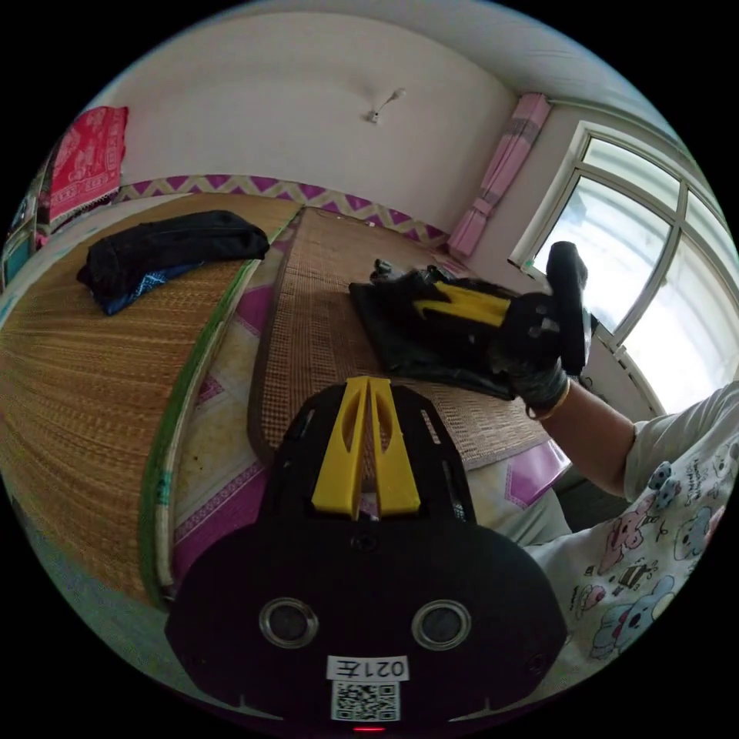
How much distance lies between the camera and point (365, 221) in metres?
1.720

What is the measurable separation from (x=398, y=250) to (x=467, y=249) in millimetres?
1147

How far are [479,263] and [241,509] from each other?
231.3 cm

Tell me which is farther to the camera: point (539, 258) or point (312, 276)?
point (539, 258)

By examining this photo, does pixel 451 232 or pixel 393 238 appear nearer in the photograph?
pixel 393 238

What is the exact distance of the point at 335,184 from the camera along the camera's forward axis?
1446mm

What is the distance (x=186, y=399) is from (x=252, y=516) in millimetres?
142

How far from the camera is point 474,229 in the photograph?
1.689m

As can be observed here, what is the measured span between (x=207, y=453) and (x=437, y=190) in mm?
2501

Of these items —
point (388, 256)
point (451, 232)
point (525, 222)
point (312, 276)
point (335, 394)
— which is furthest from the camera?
point (451, 232)

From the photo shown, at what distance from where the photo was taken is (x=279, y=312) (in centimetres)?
35.0

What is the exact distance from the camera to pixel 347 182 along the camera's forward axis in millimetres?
1456

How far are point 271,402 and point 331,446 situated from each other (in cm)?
18.4

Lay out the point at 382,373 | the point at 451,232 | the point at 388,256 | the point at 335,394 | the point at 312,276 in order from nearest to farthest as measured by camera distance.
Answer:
1. the point at 335,394
2. the point at 382,373
3. the point at 312,276
4. the point at 388,256
5. the point at 451,232

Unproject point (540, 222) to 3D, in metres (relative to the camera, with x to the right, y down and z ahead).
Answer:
(1.387, -1.280, 1.225)

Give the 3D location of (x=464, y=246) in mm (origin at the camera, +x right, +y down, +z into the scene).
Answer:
(882, -1258, 1819)

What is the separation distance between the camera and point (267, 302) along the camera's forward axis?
380 mm

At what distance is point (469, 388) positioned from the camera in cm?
40.9

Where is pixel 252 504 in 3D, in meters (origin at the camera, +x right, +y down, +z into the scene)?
(-0.116, 0.122, 0.164)

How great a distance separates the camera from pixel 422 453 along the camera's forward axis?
0.254ft

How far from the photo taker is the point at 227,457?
0.605 feet

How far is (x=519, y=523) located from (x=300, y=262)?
0.743m

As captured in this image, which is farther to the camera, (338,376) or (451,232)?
(451,232)
